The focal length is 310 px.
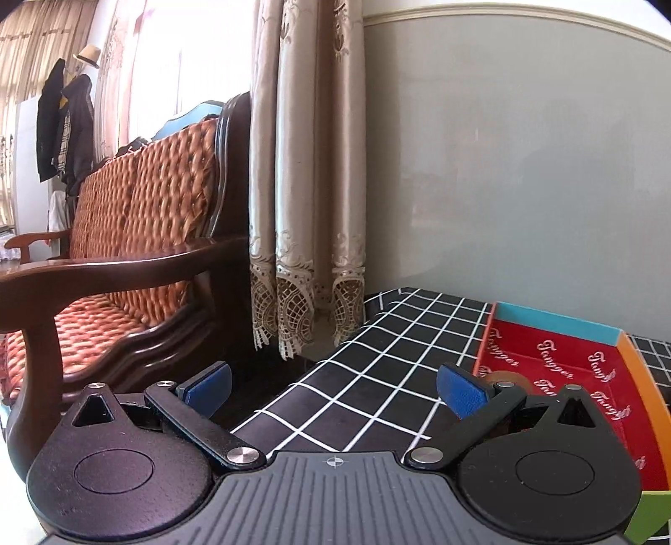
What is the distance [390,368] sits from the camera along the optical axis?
0.295 metres

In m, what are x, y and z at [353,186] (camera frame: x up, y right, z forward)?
(0.172, 0.029, 0.504)

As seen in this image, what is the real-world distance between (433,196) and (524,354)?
0.317 m

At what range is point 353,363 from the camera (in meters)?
0.303

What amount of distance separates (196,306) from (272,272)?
20.2cm

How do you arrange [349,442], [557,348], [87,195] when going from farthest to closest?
[87,195] → [557,348] → [349,442]

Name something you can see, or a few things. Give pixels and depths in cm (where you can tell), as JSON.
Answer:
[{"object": "brown fruit", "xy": [505, 377]}, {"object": "box", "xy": [557, 368], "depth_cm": 27.1}]

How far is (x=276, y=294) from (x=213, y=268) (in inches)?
5.26

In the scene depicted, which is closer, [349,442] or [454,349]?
[349,442]

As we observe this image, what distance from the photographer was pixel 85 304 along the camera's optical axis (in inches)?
31.50

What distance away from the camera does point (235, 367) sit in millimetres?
637

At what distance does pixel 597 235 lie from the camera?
0.365 meters

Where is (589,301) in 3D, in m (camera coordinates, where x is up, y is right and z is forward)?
(-0.018, 0.420, 0.393)

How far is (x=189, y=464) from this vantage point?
5.3 centimetres

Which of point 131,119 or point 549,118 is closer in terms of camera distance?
point 549,118

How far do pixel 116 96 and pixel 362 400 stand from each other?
1830 mm

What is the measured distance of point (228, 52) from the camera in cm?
76.2

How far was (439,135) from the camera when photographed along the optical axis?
0.471m
